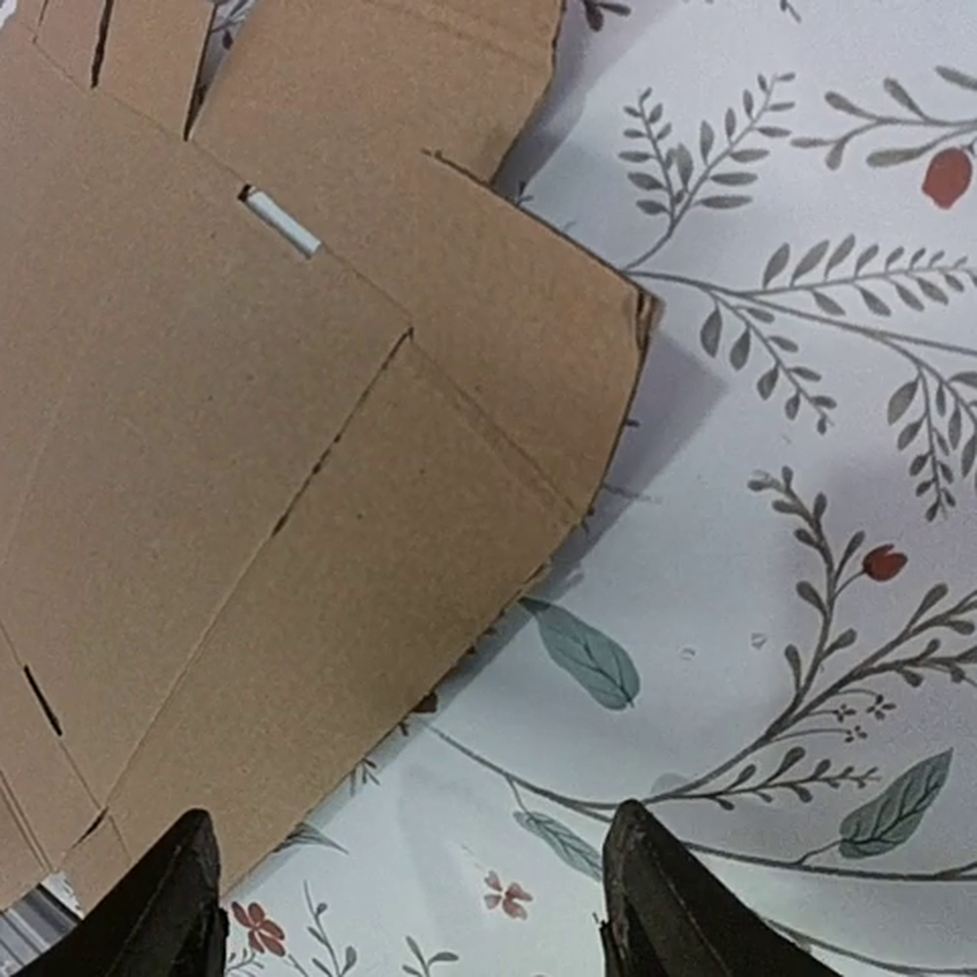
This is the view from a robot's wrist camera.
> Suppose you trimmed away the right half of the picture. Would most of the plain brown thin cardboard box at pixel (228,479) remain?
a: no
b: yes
b: yes
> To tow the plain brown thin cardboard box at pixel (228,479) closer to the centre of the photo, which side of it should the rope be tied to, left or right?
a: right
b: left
a: right
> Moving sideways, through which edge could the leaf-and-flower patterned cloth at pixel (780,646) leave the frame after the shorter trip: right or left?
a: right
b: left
a: right
